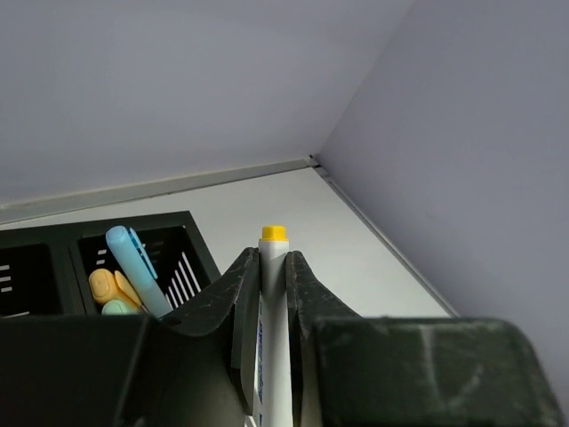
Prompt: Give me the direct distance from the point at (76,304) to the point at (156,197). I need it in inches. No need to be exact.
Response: 11

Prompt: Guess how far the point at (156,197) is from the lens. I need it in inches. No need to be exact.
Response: 18

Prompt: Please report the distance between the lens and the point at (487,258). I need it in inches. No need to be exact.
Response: 22

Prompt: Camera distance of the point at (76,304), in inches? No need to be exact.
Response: 8

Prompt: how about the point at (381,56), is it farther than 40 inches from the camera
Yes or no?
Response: no

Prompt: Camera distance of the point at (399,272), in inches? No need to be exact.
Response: 23

